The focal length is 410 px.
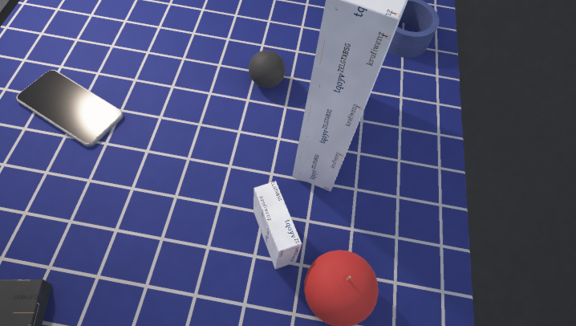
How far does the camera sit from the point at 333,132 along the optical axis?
46.1 cm

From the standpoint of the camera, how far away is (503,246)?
5.184 ft

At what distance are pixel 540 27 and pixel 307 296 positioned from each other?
2.354 meters

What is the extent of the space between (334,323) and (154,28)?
0.550 m

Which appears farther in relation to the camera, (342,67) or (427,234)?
(427,234)

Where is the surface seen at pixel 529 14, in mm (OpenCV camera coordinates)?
(1312, -807, 2257)

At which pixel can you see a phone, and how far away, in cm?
(70, 107), 60.1 cm

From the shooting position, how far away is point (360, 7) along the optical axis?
0.317 metres

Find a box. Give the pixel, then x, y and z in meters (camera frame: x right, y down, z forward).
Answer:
[7,308], at (-0.305, 0.158, 0.448)

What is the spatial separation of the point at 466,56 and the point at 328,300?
1.948 meters

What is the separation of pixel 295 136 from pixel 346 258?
223 mm

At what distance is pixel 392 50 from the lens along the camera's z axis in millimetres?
708

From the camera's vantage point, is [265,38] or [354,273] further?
[265,38]

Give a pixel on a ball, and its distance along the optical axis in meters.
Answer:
(266, 68), 0.612 meters

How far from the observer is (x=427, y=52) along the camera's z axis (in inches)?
28.53

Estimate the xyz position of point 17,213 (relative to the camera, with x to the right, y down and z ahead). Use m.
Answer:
(-0.347, 0.064, 0.527)

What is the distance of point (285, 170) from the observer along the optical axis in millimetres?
588

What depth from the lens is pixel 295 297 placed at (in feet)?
1.653

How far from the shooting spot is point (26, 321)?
0.443 meters
